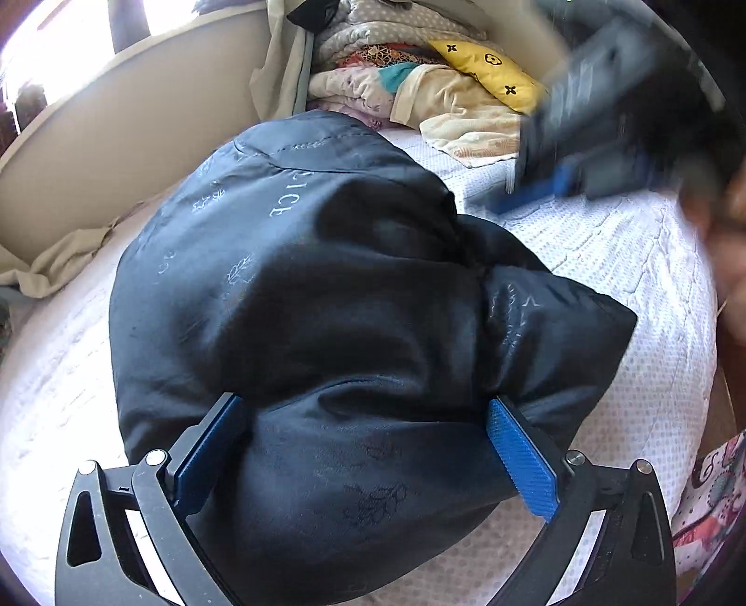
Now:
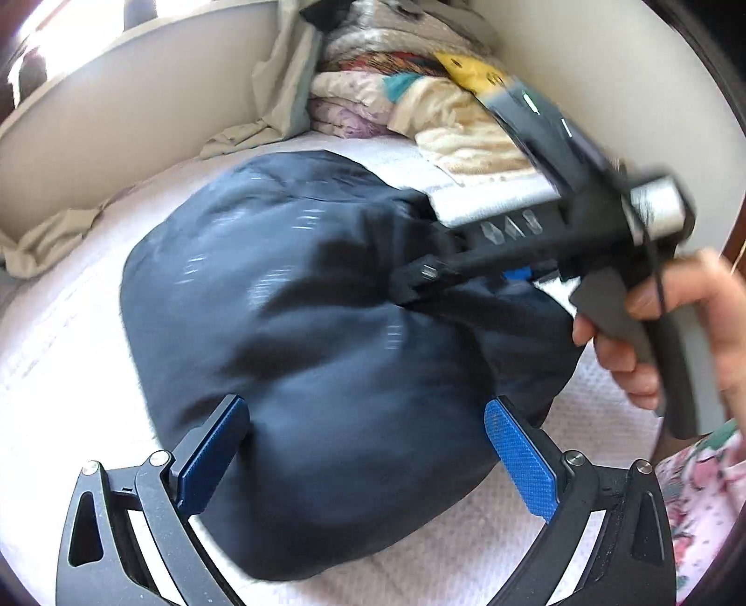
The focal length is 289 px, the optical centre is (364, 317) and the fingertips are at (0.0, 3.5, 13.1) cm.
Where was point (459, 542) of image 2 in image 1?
[472, 575]
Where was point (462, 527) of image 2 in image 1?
[477, 557]
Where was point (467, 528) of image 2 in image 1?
[483, 558]
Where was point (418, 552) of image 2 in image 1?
[421, 586]
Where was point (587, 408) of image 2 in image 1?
[625, 417]
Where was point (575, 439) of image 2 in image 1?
[608, 449]
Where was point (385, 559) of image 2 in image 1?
[381, 595]
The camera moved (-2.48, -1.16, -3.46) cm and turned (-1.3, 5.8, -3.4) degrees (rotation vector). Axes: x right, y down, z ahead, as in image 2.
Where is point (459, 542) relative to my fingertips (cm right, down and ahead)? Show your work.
Same point in image 1: (472, 575)
Lens distortion: large, but it mostly cancels out here
Without the rotation = (472, 575) rotated by (1.3, -5.8, 3.4) degrees = (424, 561)
Disparity in x = 424 − 459 = -35 px
Pixels from centre = 424 − 364 = 60 px
Depth = (focal length × move right − pixels from centre × move ahead) / disparity = (289 × (-2.48) − 60 × (-3.46)) / (-35) = (-716.72 − (-207.6)) / (-35) = -509.12 / (-35) = 14.5 cm
Right of the camera ≈ 6.5 cm
Down from the camera ≈ 15.4 cm
From the fingertips = (right, down, depth) − fingertips = (6.5, 15.4, 14.5) − (0.0, 3.5, 13.1) = (6.5, 11.9, 1.4) cm
Between the fingers? no
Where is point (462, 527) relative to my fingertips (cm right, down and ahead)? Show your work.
Same point in image 1: (477, 557)
Lens distortion: large, but it mostly cancels out here
Without the rotation = (477, 557) rotated by (1.3, -5.8, 3.4) degrees = (429, 544)
Disparity in x = 429 − 462 = -33 px
Pixels from centre = 429 − 364 = 65 px
Depth = (focal length × move right − pixels from centre × move ahead) / disparity = (289 × (-2.48) − 65 × (-3.46)) / (-33) = (-716.72 − (-224.9)) / (-33) = -491.82 / (-33) = 14.9 cm
Right of the camera ≈ 6.7 cm
Down from the camera ≈ 14.2 cm
From the fingertips = (right, down, depth) − fingertips = (6.7, 14.2, 14.9) − (0.0, 3.5, 13.1) = (6.7, 10.7, 1.8) cm
Between the fingers? no
